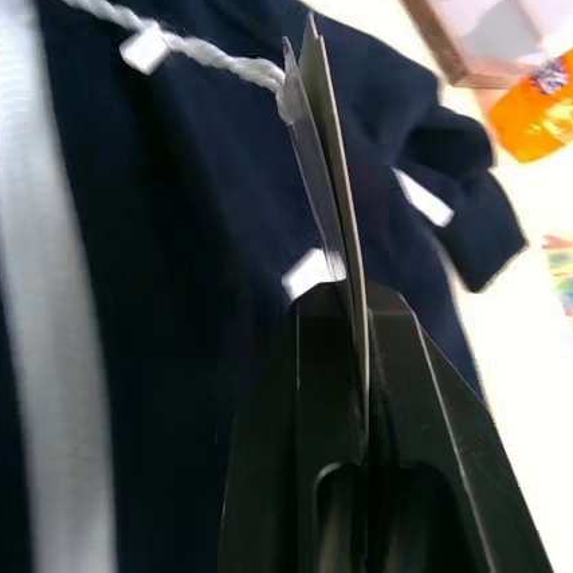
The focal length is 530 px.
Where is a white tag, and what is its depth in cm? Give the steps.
Location: (144, 50)
Opposite edges: (133, 35), (160, 62)
Size in the image = sqrt((160 - 133)^2 + (62 - 35)^2) = 38 px
Actual size: about 1.1 cm
Depth = focal length * actual size / size in the image = 530 * 1.1 / 38 = 15.3 cm
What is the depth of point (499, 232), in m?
0.281
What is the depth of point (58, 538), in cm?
9.6
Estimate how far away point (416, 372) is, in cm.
6.6
